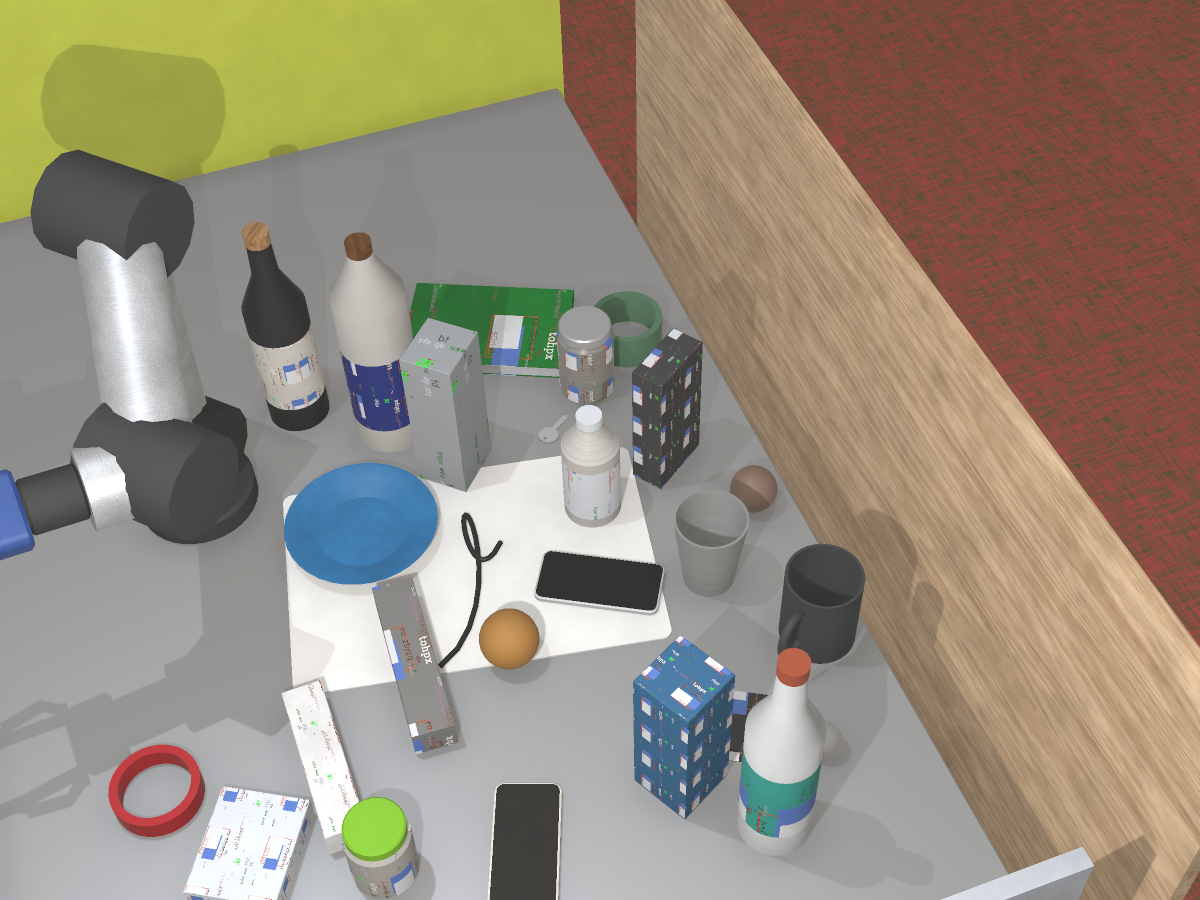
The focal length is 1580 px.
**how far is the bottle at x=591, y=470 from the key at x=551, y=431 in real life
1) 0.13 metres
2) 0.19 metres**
2

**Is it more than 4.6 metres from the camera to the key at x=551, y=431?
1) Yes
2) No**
2

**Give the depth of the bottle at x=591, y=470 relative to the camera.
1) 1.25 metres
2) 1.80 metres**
2

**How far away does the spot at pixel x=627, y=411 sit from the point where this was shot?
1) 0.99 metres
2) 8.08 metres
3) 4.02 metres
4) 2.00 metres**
4

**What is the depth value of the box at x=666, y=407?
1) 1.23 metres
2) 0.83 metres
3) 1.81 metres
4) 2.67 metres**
3

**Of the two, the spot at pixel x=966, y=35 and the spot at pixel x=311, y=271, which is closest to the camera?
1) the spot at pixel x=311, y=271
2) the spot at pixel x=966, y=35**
1

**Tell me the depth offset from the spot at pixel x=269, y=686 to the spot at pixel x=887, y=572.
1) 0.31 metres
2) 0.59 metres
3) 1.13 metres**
1

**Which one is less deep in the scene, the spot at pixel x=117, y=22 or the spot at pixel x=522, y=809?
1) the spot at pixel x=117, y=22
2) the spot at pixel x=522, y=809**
2

